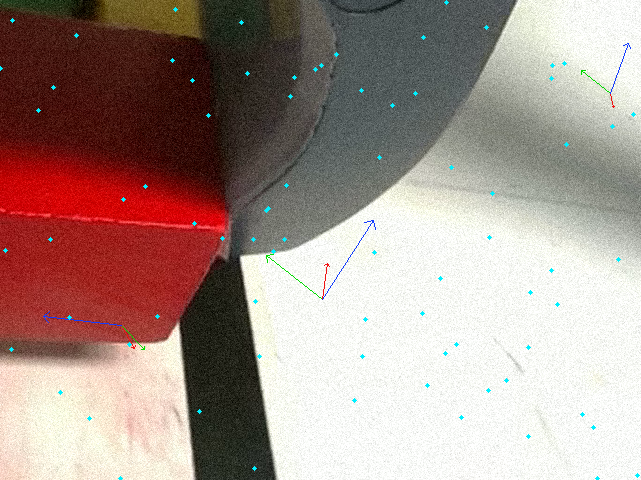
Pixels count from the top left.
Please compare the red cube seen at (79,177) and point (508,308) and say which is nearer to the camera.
The red cube seen at (79,177)
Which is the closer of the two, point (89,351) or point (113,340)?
Point (113,340)
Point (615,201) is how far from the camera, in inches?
Approximately 10.8 in
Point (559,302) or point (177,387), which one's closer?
Point (177,387)
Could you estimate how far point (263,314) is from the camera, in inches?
Approximately 7.1 in
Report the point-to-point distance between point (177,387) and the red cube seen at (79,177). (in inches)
Approximately 2.9 in
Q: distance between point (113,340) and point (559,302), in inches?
Approximately 5.7 in
